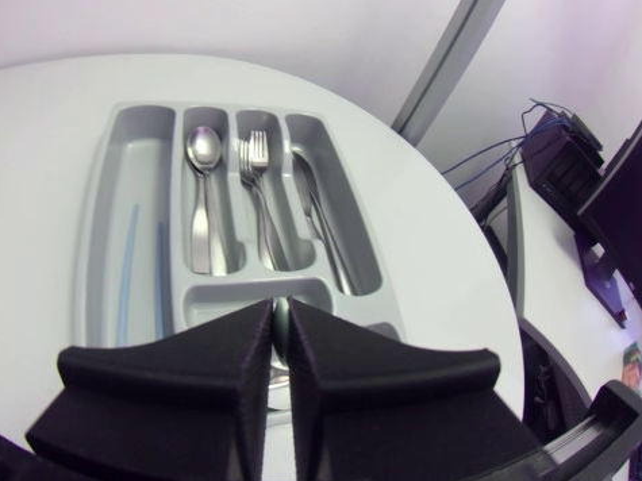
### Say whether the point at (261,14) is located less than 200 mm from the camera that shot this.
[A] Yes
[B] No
B

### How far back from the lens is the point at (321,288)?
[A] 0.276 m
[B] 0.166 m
A

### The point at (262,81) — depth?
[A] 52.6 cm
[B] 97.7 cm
A

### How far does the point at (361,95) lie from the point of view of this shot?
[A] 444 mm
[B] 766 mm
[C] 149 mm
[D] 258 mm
B

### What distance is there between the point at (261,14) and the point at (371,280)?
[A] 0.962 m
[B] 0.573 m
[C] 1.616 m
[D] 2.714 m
B

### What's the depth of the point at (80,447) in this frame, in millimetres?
22 mm

